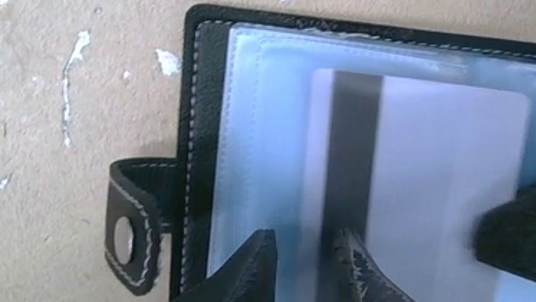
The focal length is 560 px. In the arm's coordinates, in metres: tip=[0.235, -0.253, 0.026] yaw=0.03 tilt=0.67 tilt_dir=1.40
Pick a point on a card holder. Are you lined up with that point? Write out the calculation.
Card holder: at (263, 114)
Spot straight below the gripper: (302, 235)
Gap right in the image ≈ -0.010 m
Gap up in the image ≈ 0.033 m
Image right, in the arm's axes = (cos(yaw), sin(yaw)) = (cos(0.03), sin(0.03)) = (1.000, 0.030)
Image up, in the arm's axes = (-sin(yaw), cos(yaw)) = (-0.030, 1.000)
Move = gap right × image right + gap up × image up = -0.010 × (1.000, 0.030) + 0.033 × (-0.030, 1.000) = (-0.011, 0.033) m
Target = tip + move = (0.235, -0.253) + (-0.011, 0.033) = (0.224, -0.220) m
Distance to move = √((-0.011)² + 0.033²) = 0.035 m
Lined up (within 0.02 m)? 0.035 ≥ 0.02, so no
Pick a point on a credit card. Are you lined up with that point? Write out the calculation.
Credit card: at (443, 171)
Spot straight below the gripper: (302, 235)
Gap right in the image ≈ 0.038 m
Gap up in the image ≈ 0.018 m
Image right, in the arm's axes = (cos(yaw), sin(yaw)) = (cos(0.03), sin(0.03)) = (1.000, 0.030)
Image up, in the arm's axes = (-sin(yaw), cos(yaw)) = (-0.030, 1.000)
Move = gap right × image right + gap up × image up = 0.038 × (1.000, 0.030) + 0.018 × (-0.030, 1.000) = (0.037, 0.019) m
Target = tip + move = (0.235, -0.253) + (0.037, 0.019) = (0.272, -0.234) m
Distance to move = √(0.037² + 0.019²) = 0.042 m
Lined up (within 0.02 m)? 0.042 ≥ 0.02, so no
